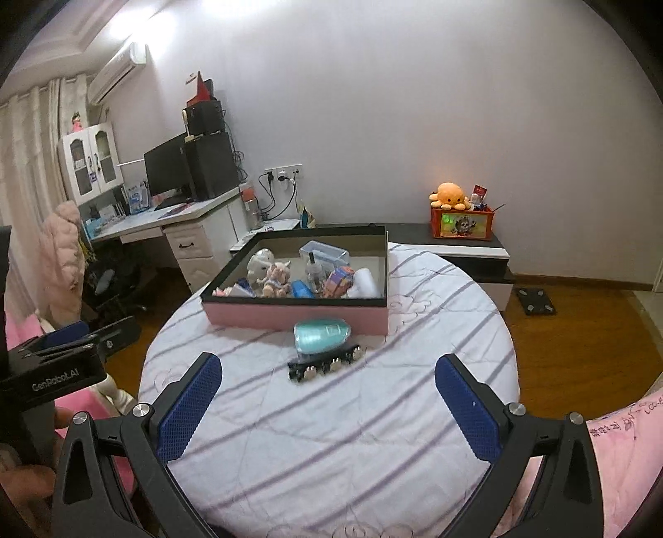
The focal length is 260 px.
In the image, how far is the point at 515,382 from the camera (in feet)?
0.741

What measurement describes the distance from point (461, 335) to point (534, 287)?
5.319ft

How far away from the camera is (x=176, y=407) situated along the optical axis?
6.7 cm

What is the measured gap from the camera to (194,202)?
1.312 meters

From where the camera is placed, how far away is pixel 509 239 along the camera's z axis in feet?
4.229

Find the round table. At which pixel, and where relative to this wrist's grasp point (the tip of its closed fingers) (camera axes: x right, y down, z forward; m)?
[414,414], offset (0.088, 0.096, 0.095)

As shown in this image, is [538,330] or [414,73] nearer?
[414,73]

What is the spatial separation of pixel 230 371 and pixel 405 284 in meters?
0.300

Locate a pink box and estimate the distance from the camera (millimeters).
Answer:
[298, 317], 340 millimeters

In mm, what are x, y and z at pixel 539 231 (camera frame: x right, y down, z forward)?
(1358, -336, 1187)

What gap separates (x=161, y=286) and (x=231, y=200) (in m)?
1.332

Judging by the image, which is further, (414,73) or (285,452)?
(414,73)

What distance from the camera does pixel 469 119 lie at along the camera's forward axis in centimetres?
99.9

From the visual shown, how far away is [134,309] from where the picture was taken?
1776 millimetres

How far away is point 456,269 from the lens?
429 mm

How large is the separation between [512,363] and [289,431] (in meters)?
0.277

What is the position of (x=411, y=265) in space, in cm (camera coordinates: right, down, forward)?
(15.6, -3.4, 45.4)

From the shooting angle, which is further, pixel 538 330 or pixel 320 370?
pixel 538 330

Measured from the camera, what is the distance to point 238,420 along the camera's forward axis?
9.53 inches

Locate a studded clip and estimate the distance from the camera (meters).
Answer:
(327, 364), 0.290 meters
